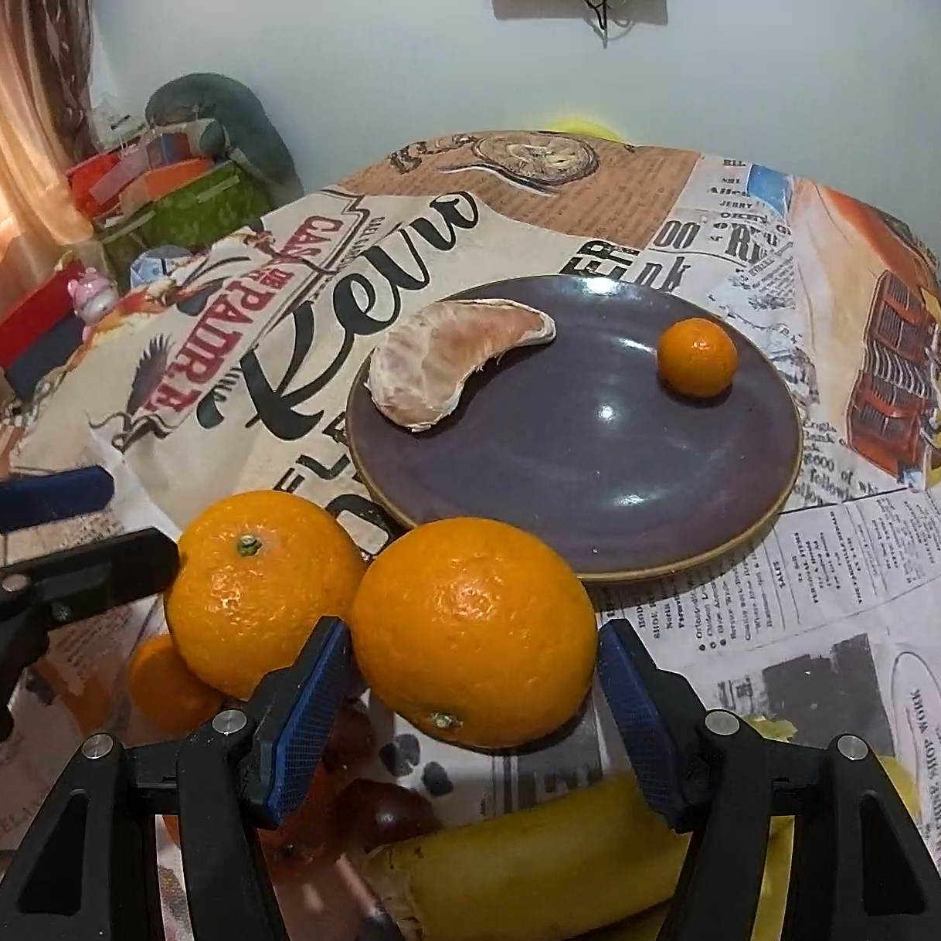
<question>How wide does the large orange at (472, 626) measure in cm? Tell me briefly.</question>
<answer>Best guess: 5.9 centimetres.</answer>
<question>nearer the camera? the peeled citrus wedge or the large orange at (472, 626)
Tell me briefly.</question>
<answer>Looks like the large orange.</answer>
